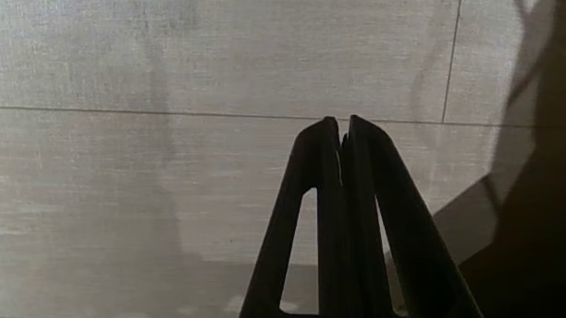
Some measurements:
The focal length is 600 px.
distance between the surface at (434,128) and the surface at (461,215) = 8.0 centimeters
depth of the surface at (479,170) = 46.4 centimeters
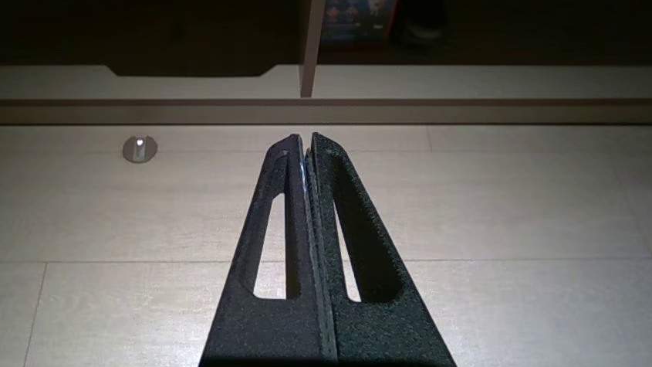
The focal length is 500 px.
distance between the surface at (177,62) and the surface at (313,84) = 23.5 centimeters
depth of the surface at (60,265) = 72.2 centimeters
